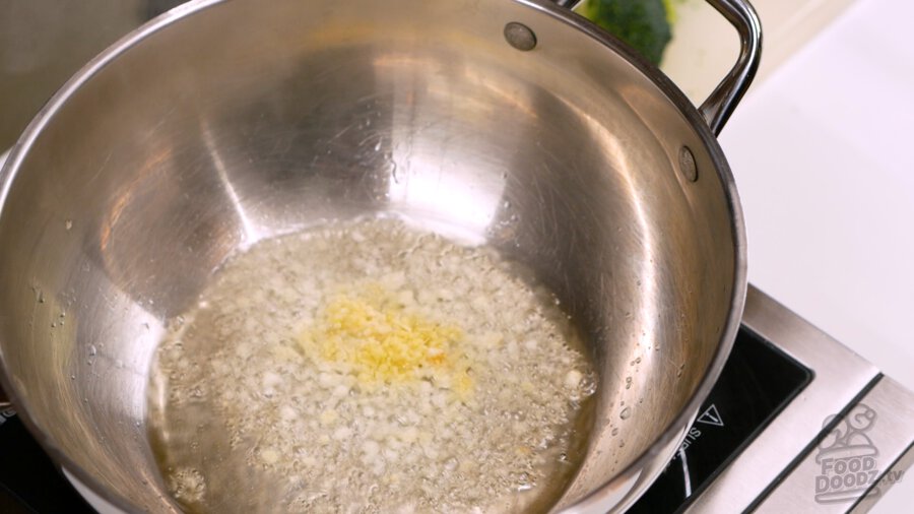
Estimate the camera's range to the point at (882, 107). 67.2 centimetres.
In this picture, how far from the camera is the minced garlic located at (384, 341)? 55.8 centimetres.
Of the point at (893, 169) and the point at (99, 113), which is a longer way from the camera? The point at (893, 169).
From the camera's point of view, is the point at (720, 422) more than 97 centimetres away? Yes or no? No.
